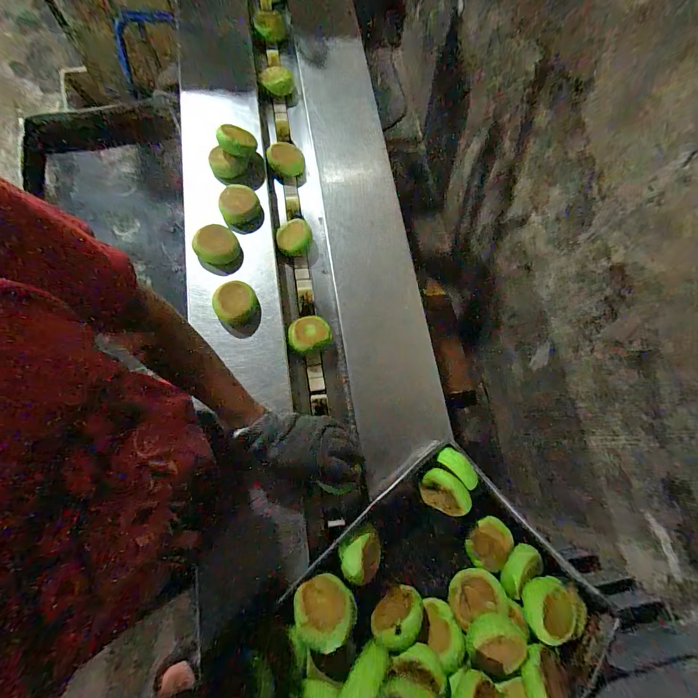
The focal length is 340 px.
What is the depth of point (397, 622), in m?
0.442
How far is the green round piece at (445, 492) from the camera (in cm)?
52.3
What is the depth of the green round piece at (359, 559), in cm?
49.4
